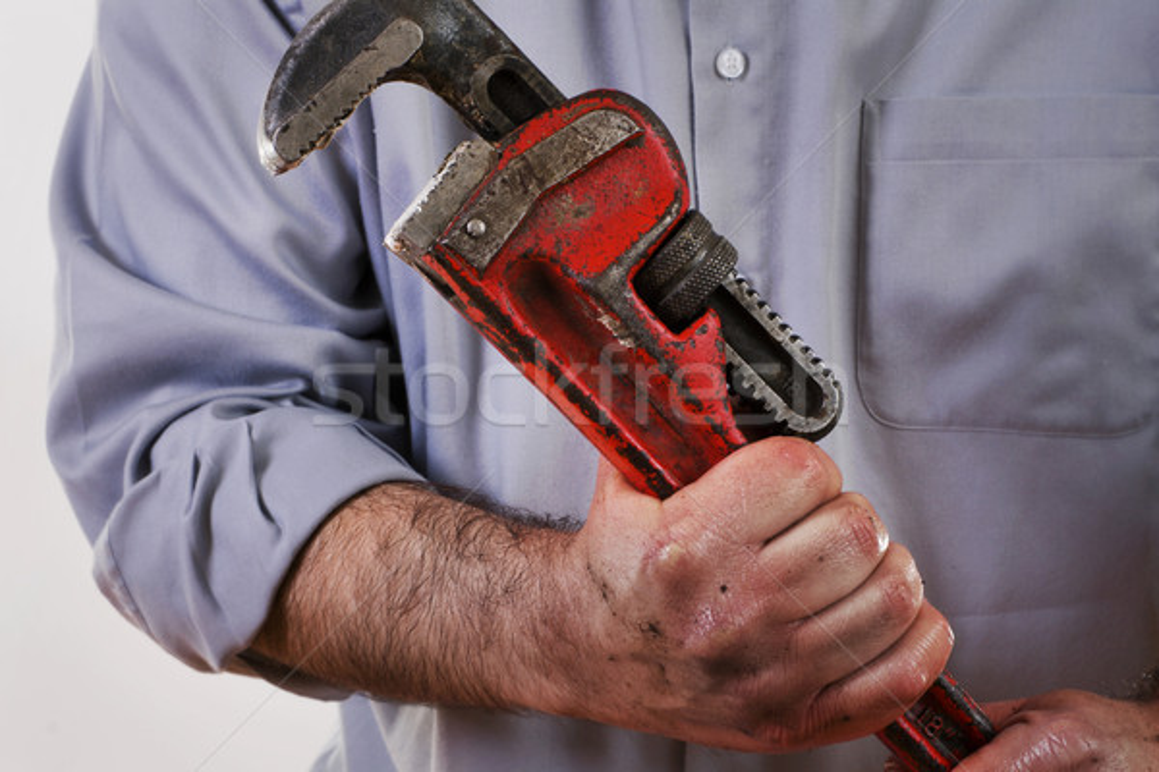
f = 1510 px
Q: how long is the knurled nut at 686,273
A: 0.035 m.
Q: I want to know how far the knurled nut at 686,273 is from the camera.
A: 0.507 m.
